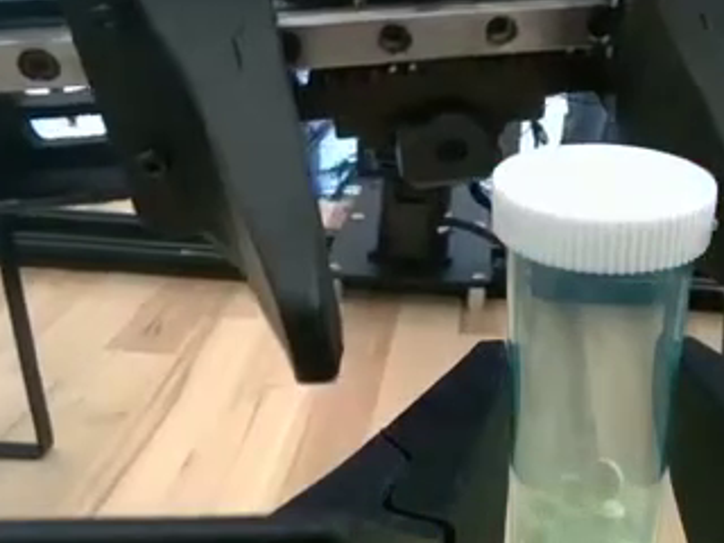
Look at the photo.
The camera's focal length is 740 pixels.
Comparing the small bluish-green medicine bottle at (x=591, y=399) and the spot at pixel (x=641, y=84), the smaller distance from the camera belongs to the small bluish-green medicine bottle at (x=591, y=399).
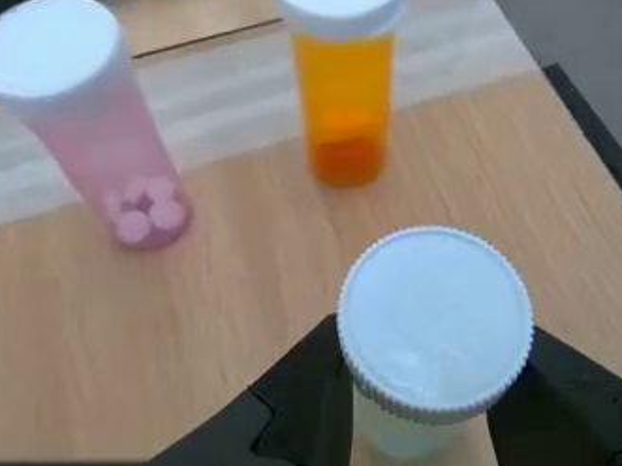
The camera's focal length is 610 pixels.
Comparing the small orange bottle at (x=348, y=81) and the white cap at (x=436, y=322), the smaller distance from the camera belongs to the white cap.
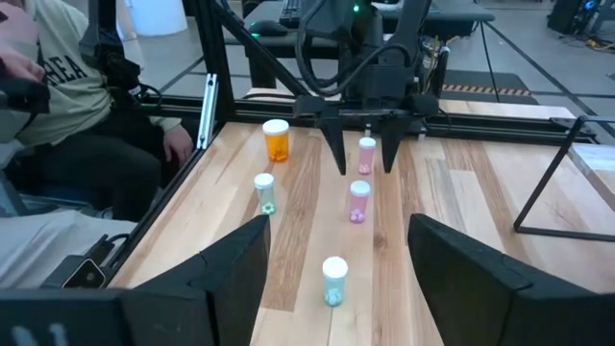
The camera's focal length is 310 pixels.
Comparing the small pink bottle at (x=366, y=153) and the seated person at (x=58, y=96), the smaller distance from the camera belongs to the small pink bottle.
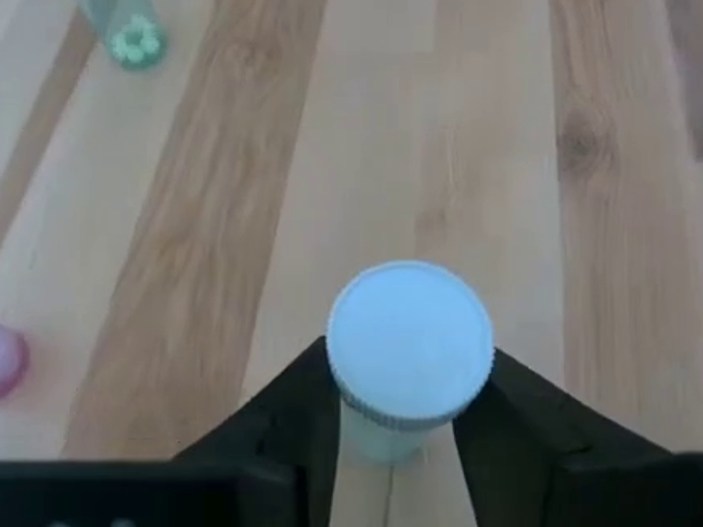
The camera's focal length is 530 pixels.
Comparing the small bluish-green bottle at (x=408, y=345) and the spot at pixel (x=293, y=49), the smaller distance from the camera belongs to the small bluish-green bottle at (x=408, y=345).
